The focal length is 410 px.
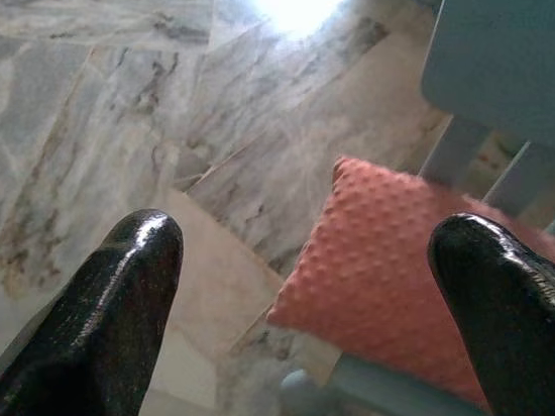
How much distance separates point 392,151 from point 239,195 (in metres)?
0.40

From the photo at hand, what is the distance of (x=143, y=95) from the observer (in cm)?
107.2

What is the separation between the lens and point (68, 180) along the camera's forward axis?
921 millimetres

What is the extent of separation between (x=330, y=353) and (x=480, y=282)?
0.42m

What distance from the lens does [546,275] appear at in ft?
0.24

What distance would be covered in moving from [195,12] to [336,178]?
97.2 cm

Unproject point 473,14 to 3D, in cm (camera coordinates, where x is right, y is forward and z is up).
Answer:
(18.9, 39.0, 18.6)

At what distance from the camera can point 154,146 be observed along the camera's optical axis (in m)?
0.99

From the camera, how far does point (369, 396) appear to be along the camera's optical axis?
18.05 inches

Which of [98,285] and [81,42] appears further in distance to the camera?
[81,42]

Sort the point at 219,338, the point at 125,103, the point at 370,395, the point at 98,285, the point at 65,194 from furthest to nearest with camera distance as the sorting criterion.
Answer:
the point at 125,103, the point at 65,194, the point at 219,338, the point at 370,395, the point at 98,285

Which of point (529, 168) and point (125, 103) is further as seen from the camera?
point (125, 103)

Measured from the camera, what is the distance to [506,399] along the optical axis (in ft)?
0.25

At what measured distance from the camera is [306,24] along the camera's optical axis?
4.195ft

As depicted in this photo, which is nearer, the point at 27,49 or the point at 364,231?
the point at 364,231

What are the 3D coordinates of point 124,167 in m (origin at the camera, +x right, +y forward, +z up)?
(-0.352, 0.949, 0.095)

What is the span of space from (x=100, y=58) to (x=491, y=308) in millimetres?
1259

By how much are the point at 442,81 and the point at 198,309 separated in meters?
0.59

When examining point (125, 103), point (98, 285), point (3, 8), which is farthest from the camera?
point (3, 8)

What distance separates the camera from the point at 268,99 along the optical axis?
3.593ft

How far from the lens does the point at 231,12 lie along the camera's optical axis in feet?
4.22

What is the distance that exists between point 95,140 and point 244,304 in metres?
0.54

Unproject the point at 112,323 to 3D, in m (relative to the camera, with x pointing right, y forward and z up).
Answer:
(-0.026, 0.064, -0.018)
